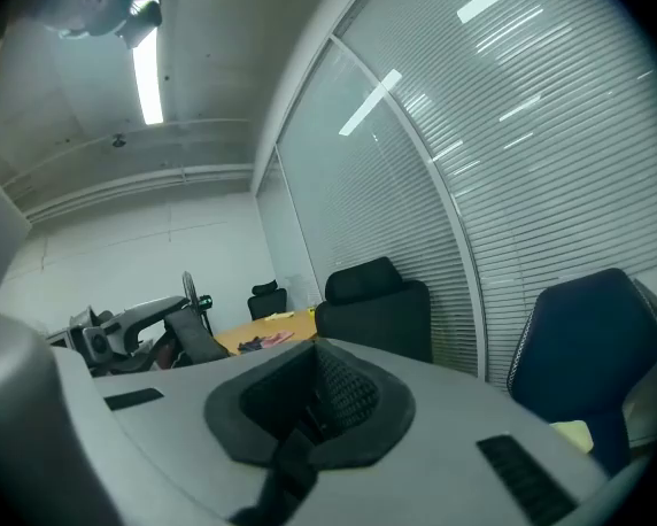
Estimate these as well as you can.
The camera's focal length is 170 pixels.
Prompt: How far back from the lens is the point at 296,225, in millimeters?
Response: 1456 mm

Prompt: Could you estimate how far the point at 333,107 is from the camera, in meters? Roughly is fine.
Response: 0.79 m

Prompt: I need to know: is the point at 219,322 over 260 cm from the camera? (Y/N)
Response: N

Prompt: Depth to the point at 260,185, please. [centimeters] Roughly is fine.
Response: 201 cm

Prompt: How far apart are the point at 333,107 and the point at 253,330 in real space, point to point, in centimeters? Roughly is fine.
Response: 156 cm

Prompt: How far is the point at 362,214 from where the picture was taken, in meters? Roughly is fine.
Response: 0.87 m

